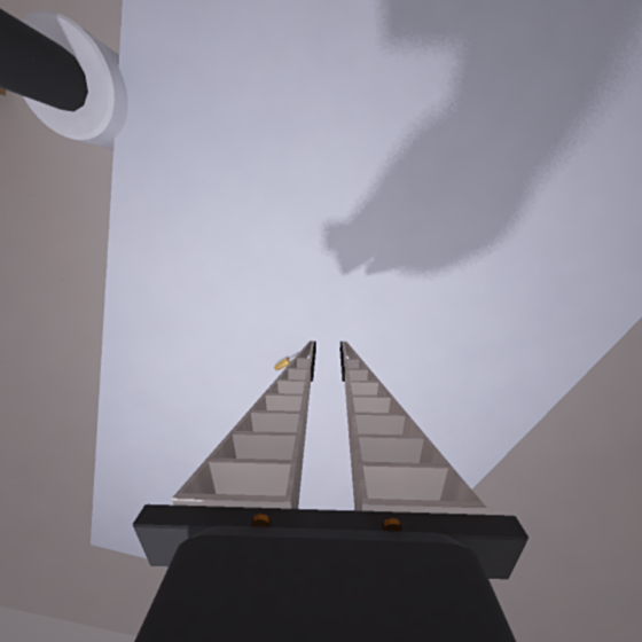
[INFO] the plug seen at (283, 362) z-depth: 13.6 inches
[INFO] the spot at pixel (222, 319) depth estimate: 13.2 inches
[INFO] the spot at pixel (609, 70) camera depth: 8.8 inches
